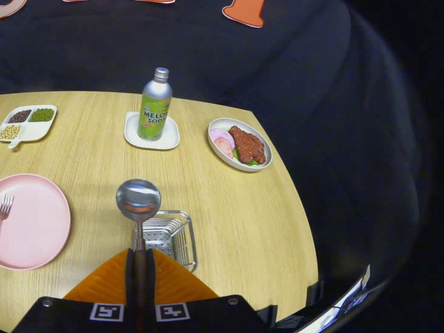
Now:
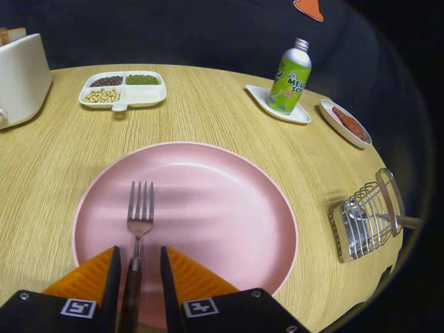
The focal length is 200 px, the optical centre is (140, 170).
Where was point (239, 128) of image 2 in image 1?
[88, 158]
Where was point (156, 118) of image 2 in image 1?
[36, 150]
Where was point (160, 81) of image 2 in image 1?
[52, 117]
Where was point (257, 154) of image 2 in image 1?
[89, 179]
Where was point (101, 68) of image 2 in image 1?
[27, 97]
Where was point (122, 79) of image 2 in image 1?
[29, 114]
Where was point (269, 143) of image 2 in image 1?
[107, 170]
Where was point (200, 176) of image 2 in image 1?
[36, 194]
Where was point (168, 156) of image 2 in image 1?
[22, 181]
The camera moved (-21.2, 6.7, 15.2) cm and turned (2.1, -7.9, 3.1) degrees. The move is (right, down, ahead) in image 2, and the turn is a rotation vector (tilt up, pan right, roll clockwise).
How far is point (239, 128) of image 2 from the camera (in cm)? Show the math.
Match in image 1: (88, 158)
Lens distortion: too large to triangulate
Depth by eye ≈ 28.5 cm
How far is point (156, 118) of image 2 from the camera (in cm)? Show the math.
Match in image 1: (36, 150)
Lens distortion: too large to triangulate
Depth by eye ≈ 30.1 cm
